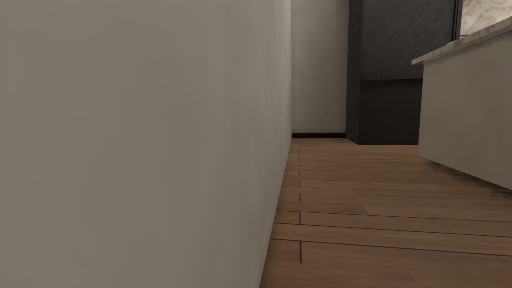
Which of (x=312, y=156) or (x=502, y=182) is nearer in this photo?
(x=502, y=182)

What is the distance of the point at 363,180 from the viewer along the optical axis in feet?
5.241

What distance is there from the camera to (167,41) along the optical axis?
19.0 cm

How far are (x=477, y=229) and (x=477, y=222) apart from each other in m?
0.078

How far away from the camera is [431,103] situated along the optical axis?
6.344 feet

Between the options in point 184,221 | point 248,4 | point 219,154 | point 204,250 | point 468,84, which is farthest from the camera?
point 468,84

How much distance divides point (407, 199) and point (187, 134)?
1379 millimetres

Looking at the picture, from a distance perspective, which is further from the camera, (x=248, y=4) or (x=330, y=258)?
(x=330, y=258)

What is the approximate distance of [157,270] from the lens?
0.177 meters

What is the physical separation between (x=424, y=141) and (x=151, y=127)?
2430mm

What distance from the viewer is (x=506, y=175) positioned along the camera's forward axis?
4.067 ft

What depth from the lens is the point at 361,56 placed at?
3057 millimetres

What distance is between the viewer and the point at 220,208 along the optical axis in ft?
1.056

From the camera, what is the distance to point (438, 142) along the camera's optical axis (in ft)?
6.028

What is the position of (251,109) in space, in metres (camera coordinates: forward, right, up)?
(0.539, -0.010, 0.080)

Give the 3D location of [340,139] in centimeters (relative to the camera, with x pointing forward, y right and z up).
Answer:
(386.0, 140.0, 7.5)

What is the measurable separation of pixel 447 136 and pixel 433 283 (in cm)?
149.3

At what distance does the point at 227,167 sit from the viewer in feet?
1.161

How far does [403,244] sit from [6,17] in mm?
1053

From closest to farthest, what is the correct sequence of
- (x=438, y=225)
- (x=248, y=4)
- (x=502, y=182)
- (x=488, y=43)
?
1. (x=248, y=4)
2. (x=438, y=225)
3. (x=502, y=182)
4. (x=488, y=43)

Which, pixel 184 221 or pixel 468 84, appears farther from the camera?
pixel 468 84

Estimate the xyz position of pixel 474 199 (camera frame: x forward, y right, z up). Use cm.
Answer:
(122.4, 114.8, -29.2)

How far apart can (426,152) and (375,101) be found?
127.3 centimetres
